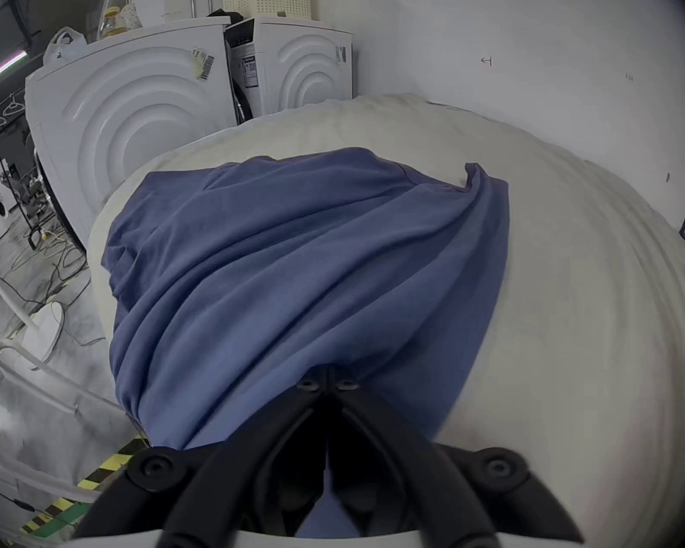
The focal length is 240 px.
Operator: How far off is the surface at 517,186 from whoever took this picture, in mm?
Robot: approximately 252 mm
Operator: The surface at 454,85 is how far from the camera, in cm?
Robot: approximately 77.9 cm
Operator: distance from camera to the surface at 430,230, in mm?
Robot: approximately 153 mm
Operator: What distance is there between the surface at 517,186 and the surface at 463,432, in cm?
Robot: approximately 29.7 cm
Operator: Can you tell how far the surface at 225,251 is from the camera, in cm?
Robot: approximately 14.4 cm
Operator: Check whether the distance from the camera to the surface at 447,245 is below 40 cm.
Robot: yep
